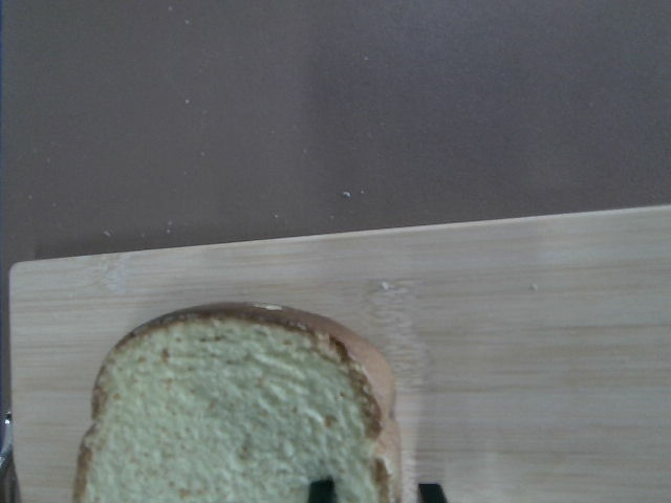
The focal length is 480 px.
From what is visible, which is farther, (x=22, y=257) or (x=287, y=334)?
(x=22, y=257)

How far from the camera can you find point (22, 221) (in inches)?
8.91

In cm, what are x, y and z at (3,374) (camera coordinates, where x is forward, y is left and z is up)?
(22.2, 15.3, -5.8)

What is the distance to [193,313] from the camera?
0.537ft

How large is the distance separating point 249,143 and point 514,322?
0.12 m

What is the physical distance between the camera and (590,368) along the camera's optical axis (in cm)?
15.5

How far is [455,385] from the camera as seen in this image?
0.16 m

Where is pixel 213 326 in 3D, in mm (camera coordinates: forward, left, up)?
(161, 41, -25)

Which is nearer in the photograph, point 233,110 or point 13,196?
point 233,110

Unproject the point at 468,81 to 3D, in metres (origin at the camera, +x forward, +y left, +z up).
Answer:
(0.183, -0.049, 0.064)

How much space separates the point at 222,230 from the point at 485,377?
0.12 m

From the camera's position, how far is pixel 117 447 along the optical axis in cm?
16.4

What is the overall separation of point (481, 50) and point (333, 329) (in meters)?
0.12

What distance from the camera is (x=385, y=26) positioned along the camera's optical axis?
19.1 cm

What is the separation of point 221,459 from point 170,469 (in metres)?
0.02

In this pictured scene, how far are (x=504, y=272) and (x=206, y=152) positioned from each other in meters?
0.13

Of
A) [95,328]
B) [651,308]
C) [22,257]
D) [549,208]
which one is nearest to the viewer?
[651,308]

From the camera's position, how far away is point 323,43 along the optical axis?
0.20m

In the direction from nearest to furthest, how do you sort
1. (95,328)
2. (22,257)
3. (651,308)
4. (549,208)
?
(651,308)
(549,208)
(95,328)
(22,257)

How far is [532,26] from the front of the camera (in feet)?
0.58

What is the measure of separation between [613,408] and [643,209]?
6.4cm

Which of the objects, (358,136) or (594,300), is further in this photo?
(358,136)

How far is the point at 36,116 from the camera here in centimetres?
22.8
